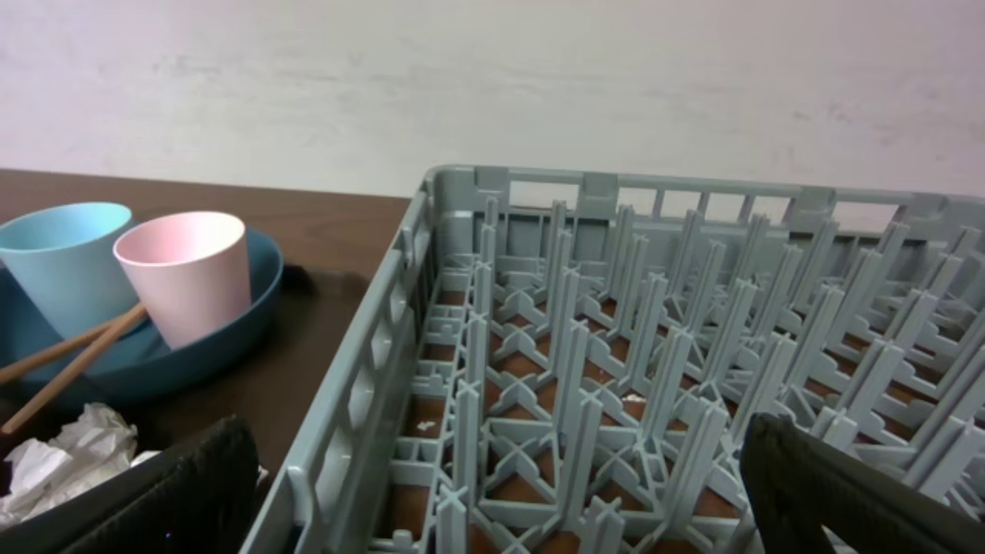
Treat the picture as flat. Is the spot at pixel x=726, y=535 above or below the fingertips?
below
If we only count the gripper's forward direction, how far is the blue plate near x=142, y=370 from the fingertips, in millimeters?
161
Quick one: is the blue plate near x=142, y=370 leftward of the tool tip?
yep
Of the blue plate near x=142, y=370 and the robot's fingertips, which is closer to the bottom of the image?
the robot's fingertips
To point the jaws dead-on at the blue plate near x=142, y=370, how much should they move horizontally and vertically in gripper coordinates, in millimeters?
left: 198 / down: 96
